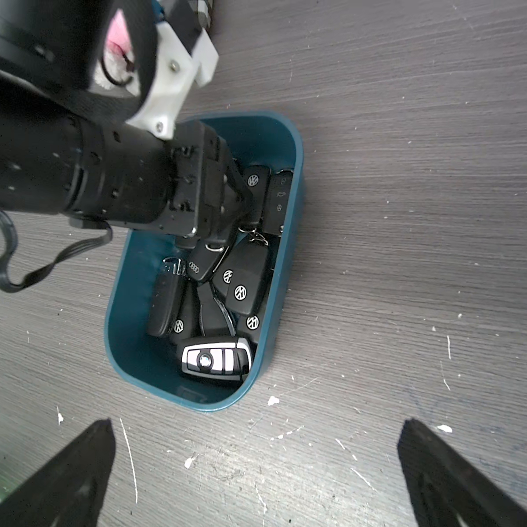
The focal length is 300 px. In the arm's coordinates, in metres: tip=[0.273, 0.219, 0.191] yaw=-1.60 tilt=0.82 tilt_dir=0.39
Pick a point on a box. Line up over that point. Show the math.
Box: at (117, 319)
Going straight down, the gripper lands at: (351, 384)
Error right in the image ≈ -0.202 m
Error up in the image ≈ 0.050 m
Image right, in the arm's axes = (cos(yaw), sin(yaw)) = (cos(-1.60), sin(-1.60)) = (-0.029, -1.000)
Image up, in the arm's axes = (-sin(yaw), cos(yaw)) = (1.000, -0.029)
Move = error right × image right + error up × image up = -0.202 × (-0.029, -1.000) + 0.050 × (1.000, -0.029) = (0.056, 0.201) m
New position = tip + move = (0.273, 0.219) + (0.056, 0.201) = (0.329, 0.420) m
Distance to move = √(0.056² + 0.201²) = 0.209 m
Lined up already (within 0.02 m)? 0.209 ≥ 0.02, so no
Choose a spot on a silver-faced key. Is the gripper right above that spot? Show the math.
Silver-faced key: at (217, 361)
Going straight down, the gripper lands at: (351, 384)
Error right in the image ≈ -0.114 m
Error up in the image ≈ 0.016 m
Image right, in the arm's axes = (cos(yaw), sin(yaw)) = (cos(-1.60), sin(-1.60)) = (-0.029, -1.000)
Image up, in the arm's axes = (-sin(yaw), cos(yaw)) = (1.000, -0.029)
Move = error right × image right + error up × image up = -0.114 × (-0.029, -1.000) + 0.016 × (1.000, -0.029) = (0.019, 0.114) m
New position = tip + move = (0.273, 0.219) + (0.019, 0.114) = (0.292, 0.333) m
Distance to move = √(0.019² + 0.114²) = 0.116 m
Lined up (within 0.02 m)? 0.116 ≥ 0.02, so no
